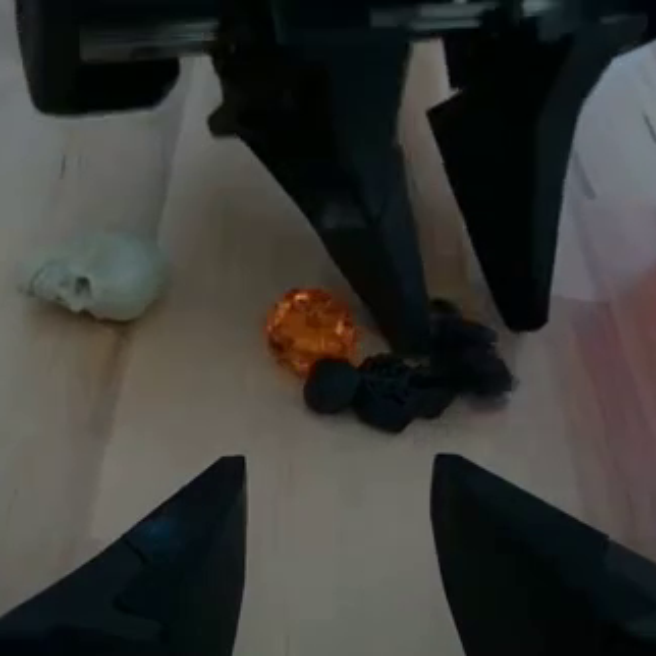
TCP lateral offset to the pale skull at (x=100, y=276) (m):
0.051 left
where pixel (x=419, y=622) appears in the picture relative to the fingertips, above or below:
below
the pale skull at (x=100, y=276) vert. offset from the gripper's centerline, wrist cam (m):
0.022 up
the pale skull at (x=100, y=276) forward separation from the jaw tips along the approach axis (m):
0.057
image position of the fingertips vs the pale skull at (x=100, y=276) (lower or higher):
lower
